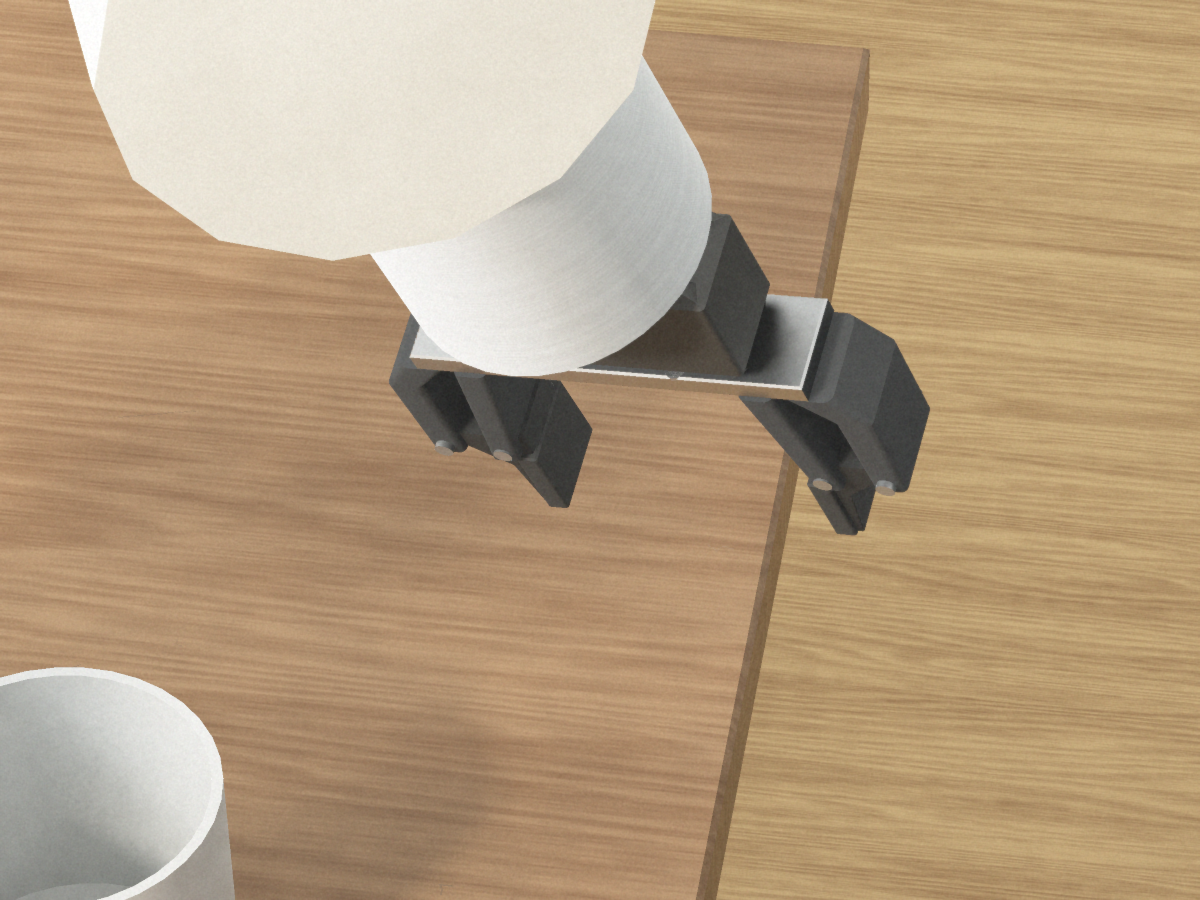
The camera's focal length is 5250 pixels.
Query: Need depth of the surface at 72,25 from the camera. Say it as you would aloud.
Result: One hundred seventy-five centimetres.
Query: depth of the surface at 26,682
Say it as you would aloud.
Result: One hundred forty-one centimetres.
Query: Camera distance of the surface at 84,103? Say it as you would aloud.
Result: One hundred seventy-two centimetres.
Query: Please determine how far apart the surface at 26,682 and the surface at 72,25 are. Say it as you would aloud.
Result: Forty centimetres.
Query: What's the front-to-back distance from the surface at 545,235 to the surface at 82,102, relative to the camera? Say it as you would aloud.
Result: Sixty-six centimetres.
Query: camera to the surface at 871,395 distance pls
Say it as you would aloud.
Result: One hundred fourteen centimetres.
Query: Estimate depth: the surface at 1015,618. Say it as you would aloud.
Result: Two hundred seventy-seven centimetres.
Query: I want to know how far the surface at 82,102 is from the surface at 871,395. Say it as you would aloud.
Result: Sixty-three centimetres.
